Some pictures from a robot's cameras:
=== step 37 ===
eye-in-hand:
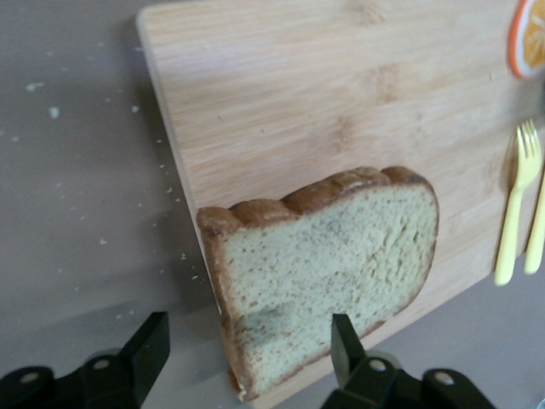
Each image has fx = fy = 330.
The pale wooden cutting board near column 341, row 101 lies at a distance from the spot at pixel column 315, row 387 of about 22 cm.
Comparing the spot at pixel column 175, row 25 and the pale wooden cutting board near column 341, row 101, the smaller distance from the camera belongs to the spot at pixel column 175, row 25.
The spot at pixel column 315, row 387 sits 26 cm from the camera.
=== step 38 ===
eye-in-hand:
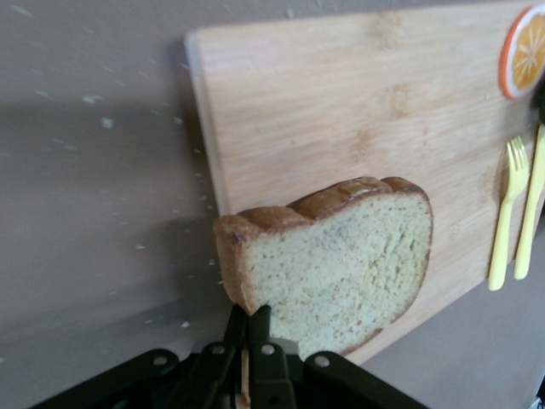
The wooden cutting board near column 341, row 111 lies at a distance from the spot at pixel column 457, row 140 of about 11 cm.
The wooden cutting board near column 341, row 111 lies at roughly 17 cm from the camera.
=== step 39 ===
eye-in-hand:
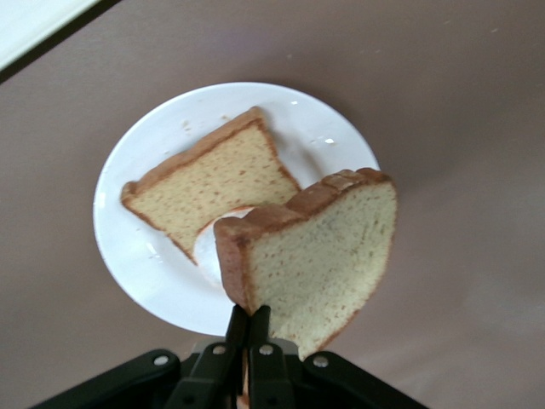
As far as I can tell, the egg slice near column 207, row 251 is 27 cm from the camera.
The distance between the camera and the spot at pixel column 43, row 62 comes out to 22 cm.
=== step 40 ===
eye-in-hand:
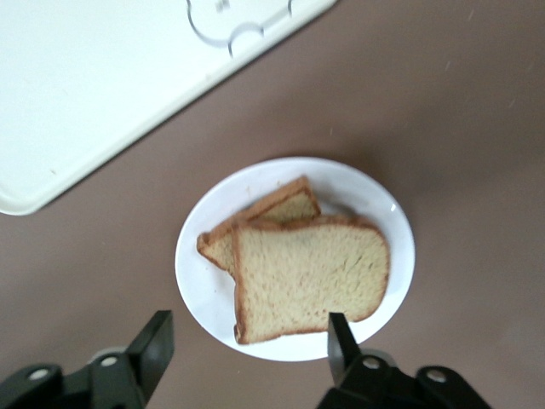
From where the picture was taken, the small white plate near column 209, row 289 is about 33 cm away.
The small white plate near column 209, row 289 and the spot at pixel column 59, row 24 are 26 cm apart.
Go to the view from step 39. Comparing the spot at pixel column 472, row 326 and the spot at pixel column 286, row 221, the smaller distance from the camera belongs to the spot at pixel column 286, row 221.
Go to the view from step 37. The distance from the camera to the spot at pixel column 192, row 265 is 17 cm.
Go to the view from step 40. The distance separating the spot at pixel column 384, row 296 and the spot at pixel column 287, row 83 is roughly 22 cm.
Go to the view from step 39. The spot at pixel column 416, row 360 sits 41 cm from the camera.
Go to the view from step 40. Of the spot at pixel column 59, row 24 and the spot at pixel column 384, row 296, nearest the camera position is the spot at pixel column 59, row 24.
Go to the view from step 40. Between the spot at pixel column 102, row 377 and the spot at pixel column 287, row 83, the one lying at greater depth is the spot at pixel column 287, row 83.
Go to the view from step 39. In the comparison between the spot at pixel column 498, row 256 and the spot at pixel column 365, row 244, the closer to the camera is the spot at pixel column 365, row 244.
